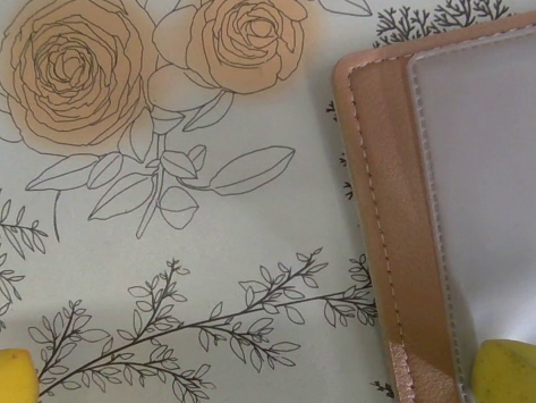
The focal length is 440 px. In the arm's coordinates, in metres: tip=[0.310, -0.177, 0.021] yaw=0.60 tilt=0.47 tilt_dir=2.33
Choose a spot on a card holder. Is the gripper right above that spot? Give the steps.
Card holder: at (473, 125)
Spot straight below the gripper: (257, 354)
Gap right in the picture: about 0.047 m
Gap up in the picture: about 0.050 m
Picture right, in the arm's axes = (cos(yaw), sin(yaw)) = (cos(0.60), sin(0.60)) = (0.825, 0.565)
Picture up, in the arm's axes = (-sin(yaw), cos(yaw)) = (-0.565, 0.825)
Move = gap right * picture right + gap up * picture up = 0.047 * (0.825, 0.565) + 0.050 * (-0.565, 0.825) = (0.011, 0.068) m
Target = tip + move = (0.310, -0.177) + (0.011, 0.068) = (0.321, -0.109) m
Length of the move = sqrt(0.011^2 + 0.068^2) = 0.069 m
Lined up (within 0.02 m)? 0.069 >= 0.02, so no
